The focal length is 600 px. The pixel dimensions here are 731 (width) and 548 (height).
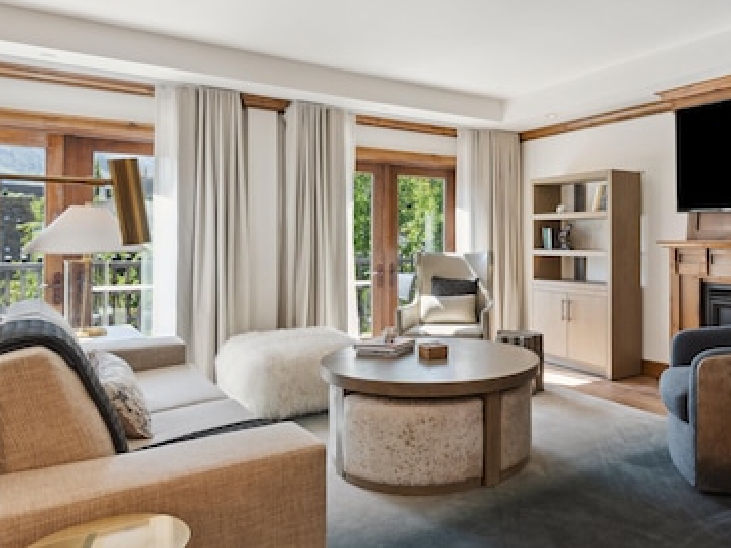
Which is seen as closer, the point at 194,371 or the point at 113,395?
the point at 113,395

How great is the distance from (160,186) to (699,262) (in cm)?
414

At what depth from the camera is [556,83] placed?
5.18 meters

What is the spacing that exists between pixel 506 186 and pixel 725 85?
264cm

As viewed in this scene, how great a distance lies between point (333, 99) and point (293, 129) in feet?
1.41

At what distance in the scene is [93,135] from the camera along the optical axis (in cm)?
482

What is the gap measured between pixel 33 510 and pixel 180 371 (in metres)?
2.07

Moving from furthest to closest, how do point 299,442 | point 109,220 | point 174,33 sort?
1. point 174,33
2. point 109,220
3. point 299,442

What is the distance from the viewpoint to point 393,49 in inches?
172

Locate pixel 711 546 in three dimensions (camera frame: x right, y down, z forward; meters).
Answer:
(1.34, 1.06, 2.20)

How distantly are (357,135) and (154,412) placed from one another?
11.6ft

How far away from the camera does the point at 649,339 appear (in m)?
5.02

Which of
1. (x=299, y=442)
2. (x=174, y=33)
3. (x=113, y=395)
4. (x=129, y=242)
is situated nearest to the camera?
(x=129, y=242)

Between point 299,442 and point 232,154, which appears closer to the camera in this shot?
point 299,442

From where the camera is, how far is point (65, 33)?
406 cm

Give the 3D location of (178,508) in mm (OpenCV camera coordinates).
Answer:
(-453, 585, 1648)

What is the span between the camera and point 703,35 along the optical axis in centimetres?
374

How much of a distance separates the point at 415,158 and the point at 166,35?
259cm

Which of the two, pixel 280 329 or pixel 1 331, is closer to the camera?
pixel 1 331

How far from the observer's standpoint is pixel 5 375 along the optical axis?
1725 millimetres

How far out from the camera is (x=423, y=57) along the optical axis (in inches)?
178

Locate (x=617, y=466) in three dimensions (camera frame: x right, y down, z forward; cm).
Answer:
(132, 100, 302)

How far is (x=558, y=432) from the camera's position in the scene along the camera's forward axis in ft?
11.7
